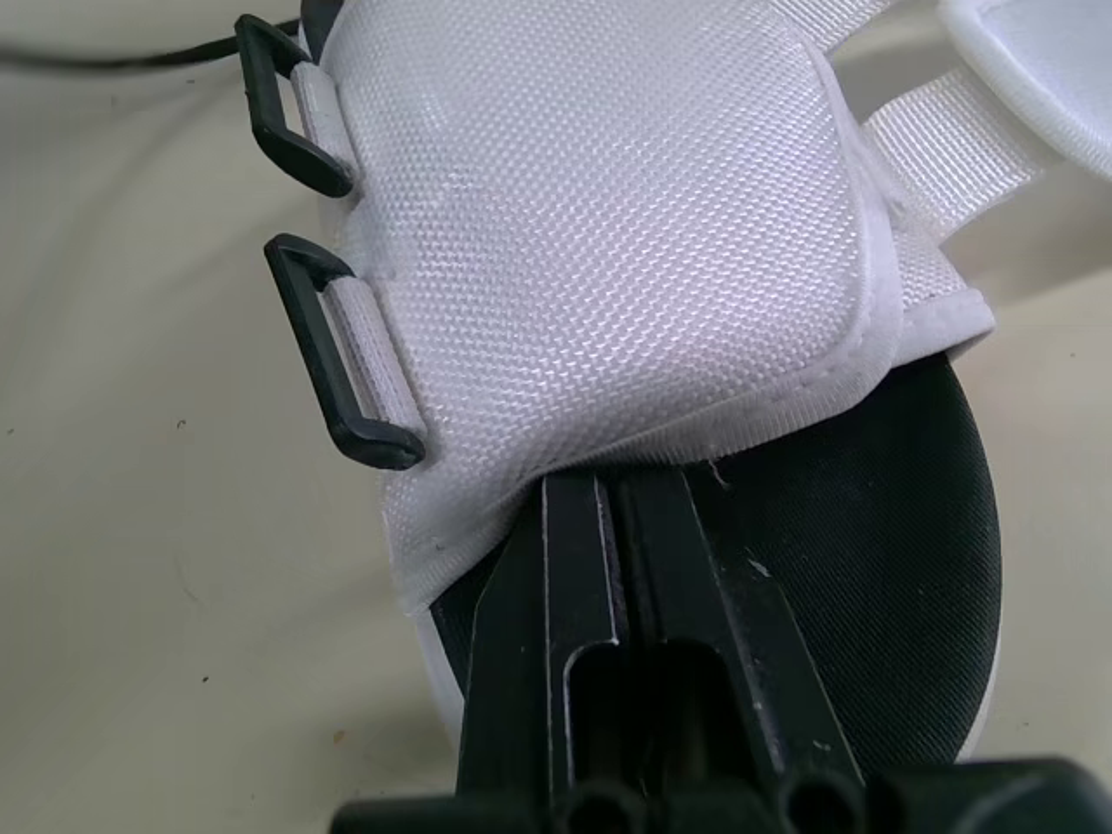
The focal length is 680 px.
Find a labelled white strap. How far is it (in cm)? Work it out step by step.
Position in the image: (956, 146)
Opposite edges: (900, 181), (1010, 111)
Size in pixels = sqrt((1010 - 900)^2 + (181 - 111)^2) = 130 px
Physical size: about 1.7 cm
Depth = focal length * physical size / size in pixels = 680 * 1.7 / 130 = 8.9 cm
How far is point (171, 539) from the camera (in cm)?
13.4
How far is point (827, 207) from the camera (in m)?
0.08
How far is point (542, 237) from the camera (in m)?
0.09
